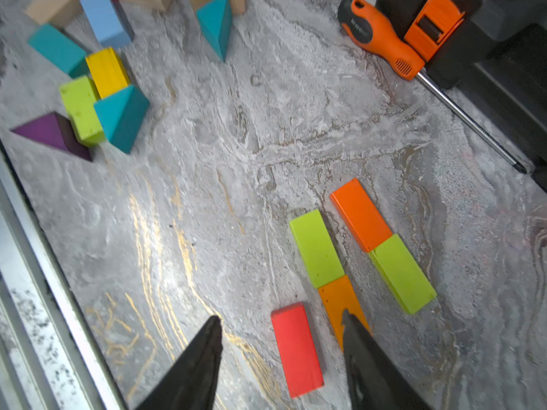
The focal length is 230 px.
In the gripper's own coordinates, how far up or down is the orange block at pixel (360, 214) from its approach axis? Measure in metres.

down by 0.023 metres

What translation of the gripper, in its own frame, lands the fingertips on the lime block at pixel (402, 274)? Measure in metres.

right by 0.104 metres / down by 0.063 metres / forward by 0.096 metres

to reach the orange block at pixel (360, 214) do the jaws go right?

yes

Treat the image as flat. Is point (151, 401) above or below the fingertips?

below

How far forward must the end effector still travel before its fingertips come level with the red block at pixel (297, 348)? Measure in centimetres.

5.9 centimetres

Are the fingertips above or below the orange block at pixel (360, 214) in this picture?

below

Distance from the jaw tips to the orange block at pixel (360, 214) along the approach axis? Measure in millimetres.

126 millimetres

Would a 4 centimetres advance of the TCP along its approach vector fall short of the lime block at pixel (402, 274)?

yes

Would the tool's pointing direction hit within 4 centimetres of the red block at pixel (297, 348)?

no

